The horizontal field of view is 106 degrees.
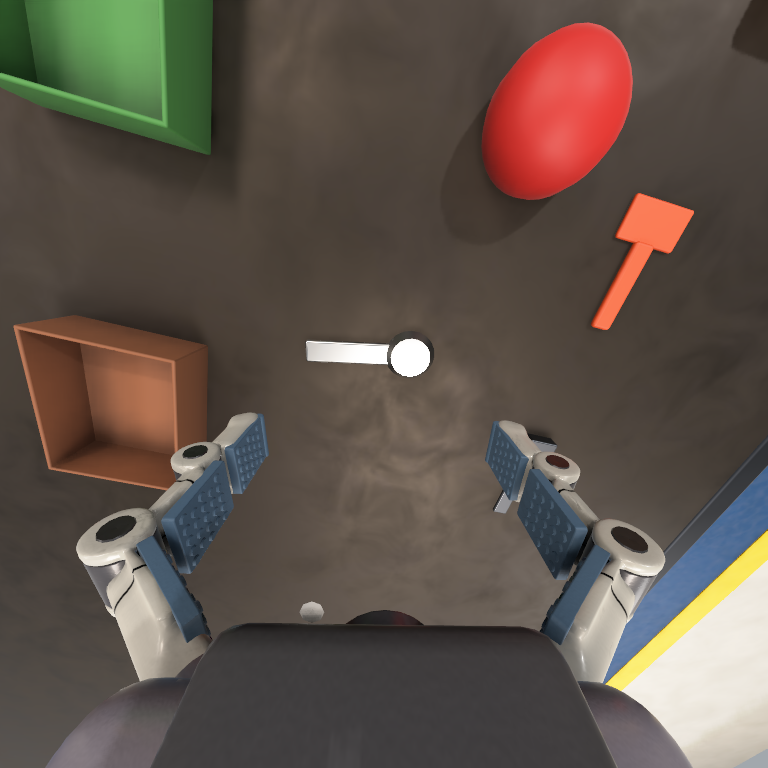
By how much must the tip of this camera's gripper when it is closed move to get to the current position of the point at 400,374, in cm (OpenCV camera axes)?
(1.7, -3.4, 11.6)

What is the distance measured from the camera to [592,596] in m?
0.063

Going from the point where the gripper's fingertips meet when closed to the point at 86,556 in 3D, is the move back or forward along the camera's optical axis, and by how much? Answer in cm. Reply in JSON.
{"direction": "back", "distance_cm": 7.2}

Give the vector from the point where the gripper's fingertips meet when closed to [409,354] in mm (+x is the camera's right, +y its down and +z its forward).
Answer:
(24, -50, 107)

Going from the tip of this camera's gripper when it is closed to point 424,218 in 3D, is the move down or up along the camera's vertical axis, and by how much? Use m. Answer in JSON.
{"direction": "up", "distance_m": 0.150}

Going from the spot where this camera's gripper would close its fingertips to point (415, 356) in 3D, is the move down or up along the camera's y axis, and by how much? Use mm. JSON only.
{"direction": "up", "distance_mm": 49}

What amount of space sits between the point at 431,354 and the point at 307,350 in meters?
0.108

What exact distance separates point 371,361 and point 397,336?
3.2 centimetres

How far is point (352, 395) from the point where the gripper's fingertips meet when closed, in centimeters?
13.8

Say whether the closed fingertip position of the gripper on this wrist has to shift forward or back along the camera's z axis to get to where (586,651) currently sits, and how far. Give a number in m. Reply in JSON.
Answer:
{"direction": "back", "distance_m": 0.080}

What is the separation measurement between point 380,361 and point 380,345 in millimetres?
15

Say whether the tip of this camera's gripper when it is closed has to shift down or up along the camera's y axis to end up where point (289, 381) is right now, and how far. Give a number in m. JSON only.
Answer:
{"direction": "up", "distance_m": 0.028}

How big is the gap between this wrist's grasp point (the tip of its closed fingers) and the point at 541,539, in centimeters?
7.4

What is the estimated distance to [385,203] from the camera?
212 millimetres

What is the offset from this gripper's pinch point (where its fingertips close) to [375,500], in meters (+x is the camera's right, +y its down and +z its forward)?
(-0.007, 0.106, 0.185)

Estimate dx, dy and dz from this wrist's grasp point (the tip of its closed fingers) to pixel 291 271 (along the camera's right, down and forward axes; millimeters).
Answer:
(-72, -116, 92)

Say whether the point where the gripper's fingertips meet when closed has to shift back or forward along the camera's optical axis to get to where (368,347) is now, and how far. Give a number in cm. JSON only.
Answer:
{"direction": "forward", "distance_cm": 11.1}

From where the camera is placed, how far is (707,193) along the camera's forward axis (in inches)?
8.27

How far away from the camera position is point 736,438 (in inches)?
11.50

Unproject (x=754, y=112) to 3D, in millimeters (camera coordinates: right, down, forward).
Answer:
(249, -182, 192)
